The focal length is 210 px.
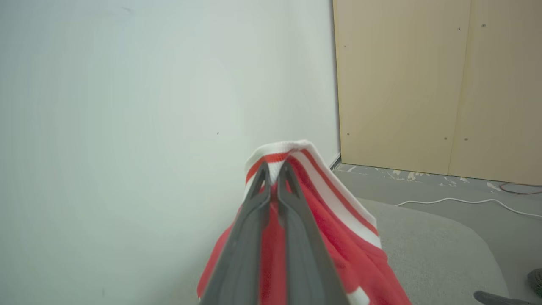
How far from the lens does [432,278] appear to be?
321 millimetres

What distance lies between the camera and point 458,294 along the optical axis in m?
0.296

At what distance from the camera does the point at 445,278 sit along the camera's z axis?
0.320m

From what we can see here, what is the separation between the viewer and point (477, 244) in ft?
1.236

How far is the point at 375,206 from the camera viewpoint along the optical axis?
19.25 inches

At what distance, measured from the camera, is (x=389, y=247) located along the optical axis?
37.6 centimetres

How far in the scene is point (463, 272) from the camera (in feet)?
1.063

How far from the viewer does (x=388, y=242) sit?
0.388m
